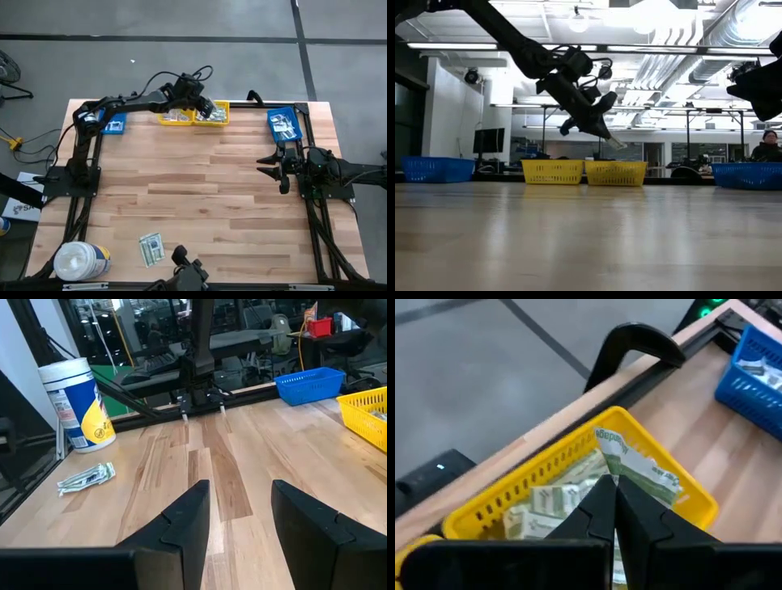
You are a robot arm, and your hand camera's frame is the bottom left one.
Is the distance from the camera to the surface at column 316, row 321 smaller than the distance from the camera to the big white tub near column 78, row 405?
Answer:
no
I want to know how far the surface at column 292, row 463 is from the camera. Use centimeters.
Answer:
41.6
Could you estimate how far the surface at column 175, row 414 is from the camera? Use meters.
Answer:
0.759
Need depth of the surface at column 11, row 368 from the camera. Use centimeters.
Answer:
201.8
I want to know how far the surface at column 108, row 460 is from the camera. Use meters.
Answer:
0.607
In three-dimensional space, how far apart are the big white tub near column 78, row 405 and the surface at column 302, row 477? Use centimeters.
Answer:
50.9
